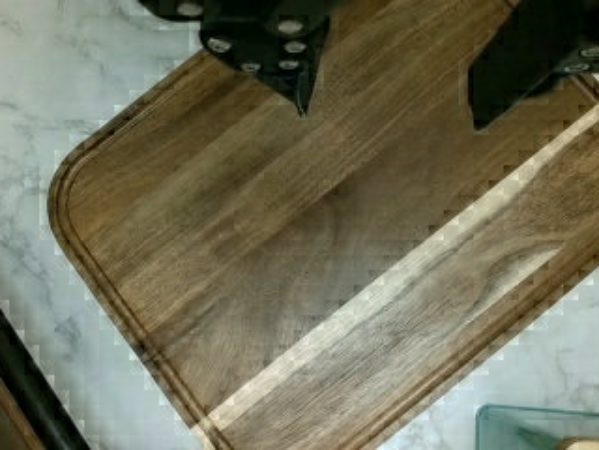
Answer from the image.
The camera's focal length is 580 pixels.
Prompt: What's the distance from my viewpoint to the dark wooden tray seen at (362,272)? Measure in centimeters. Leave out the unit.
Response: 42.8

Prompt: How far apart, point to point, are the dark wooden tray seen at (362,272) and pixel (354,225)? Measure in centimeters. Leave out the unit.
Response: 3.5

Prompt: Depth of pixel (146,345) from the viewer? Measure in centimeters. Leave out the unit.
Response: 42.4

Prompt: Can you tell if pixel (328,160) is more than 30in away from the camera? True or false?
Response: False

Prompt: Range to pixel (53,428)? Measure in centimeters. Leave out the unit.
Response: 35.2

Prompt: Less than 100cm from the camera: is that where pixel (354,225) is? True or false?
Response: True

